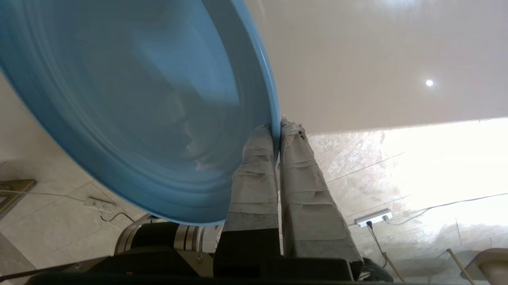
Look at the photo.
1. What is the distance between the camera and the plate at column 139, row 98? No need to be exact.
0.2 m
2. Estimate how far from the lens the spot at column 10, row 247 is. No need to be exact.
1.9 m
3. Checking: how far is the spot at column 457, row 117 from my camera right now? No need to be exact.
0.2 m
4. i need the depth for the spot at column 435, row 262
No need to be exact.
1.9 m
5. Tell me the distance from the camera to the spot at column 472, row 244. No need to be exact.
1.8 m
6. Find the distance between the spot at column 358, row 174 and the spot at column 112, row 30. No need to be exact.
1.4 m
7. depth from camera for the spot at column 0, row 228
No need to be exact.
1.8 m
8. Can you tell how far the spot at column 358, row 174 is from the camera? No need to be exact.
1.4 m
